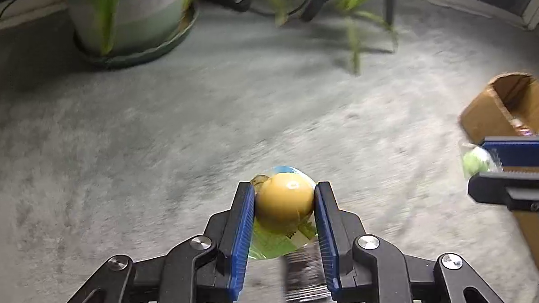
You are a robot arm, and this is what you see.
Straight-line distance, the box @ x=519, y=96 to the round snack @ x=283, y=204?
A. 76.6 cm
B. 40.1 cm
B. 40.1 cm
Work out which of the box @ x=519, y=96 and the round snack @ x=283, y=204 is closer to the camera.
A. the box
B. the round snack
B. the round snack
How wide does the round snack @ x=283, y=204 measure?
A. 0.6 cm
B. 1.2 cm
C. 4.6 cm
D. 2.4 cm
D. 2.4 cm
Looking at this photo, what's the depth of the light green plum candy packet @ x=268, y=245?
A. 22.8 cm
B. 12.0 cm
B. 12.0 cm
